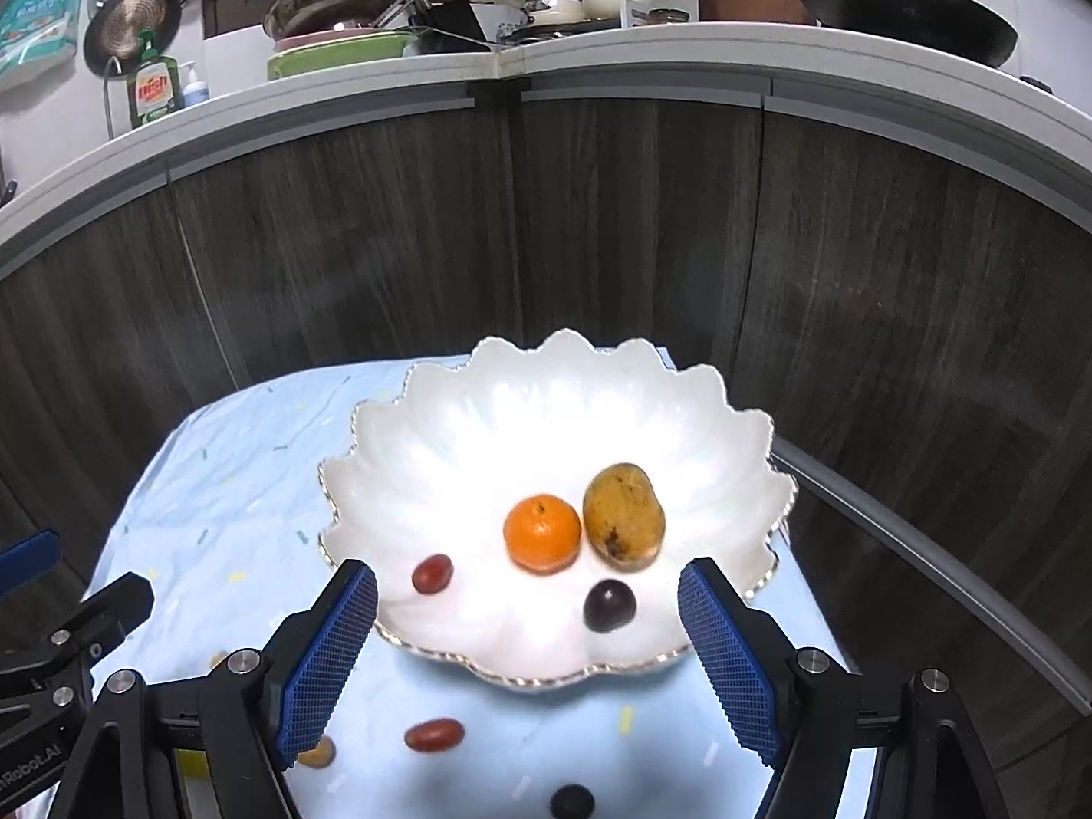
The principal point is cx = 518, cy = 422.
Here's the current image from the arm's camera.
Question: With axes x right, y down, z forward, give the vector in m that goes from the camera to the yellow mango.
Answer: [0.055, 0.046, 0.263]

